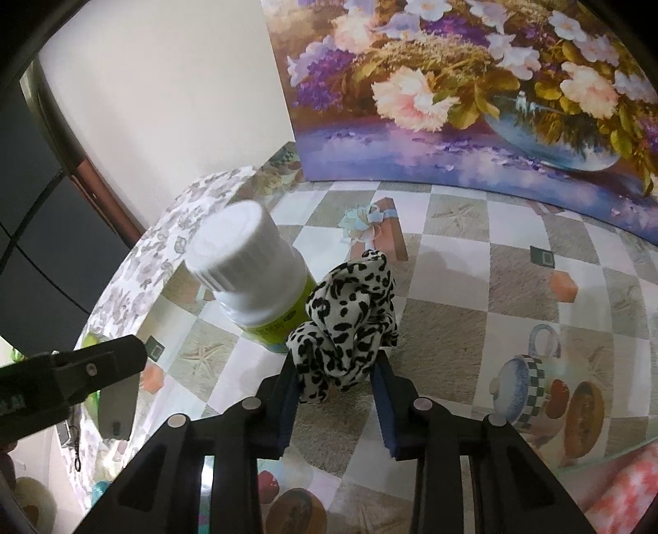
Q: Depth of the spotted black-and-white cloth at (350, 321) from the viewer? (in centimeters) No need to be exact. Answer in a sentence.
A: It's about 10 cm away.
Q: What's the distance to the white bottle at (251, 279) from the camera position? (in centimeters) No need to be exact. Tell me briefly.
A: Somewhere near 11 cm.
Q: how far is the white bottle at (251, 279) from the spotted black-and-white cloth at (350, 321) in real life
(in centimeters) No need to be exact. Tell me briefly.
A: 5 cm
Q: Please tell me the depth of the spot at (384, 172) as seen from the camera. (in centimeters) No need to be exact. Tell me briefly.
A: 26 cm, roughly.
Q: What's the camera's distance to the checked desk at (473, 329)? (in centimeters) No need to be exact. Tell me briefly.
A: Maybe 15 cm.
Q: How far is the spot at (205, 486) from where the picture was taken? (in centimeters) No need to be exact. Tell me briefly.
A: Approximately 11 cm.
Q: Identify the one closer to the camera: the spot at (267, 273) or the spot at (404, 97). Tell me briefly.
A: Going with the spot at (267, 273).
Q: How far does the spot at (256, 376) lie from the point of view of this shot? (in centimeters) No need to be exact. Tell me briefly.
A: About 18 cm.
